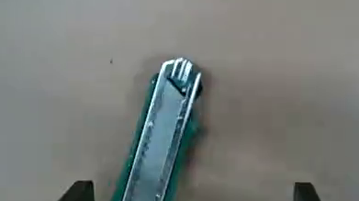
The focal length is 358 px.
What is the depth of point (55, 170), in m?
0.20
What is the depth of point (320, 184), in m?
0.20
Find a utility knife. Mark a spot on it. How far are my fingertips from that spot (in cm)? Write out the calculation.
Where the fingertips would meet: at (195, 189), depth ≈ 15.6 cm
Utility knife: at (154, 165), depth ≈ 18.2 cm
Ahead = object depth - fingertip depth = 18.2 - 15.6 = 2.6 cm
Right of the fingertips ≈ -2.2 cm
Down from the fingertips ≈ -0.4 cm
Distance = √(ahead² + right² + down²) = √(2.6² + (-2.2)² + (-0.4)²) = 3.4 cm
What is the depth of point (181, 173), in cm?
19.8
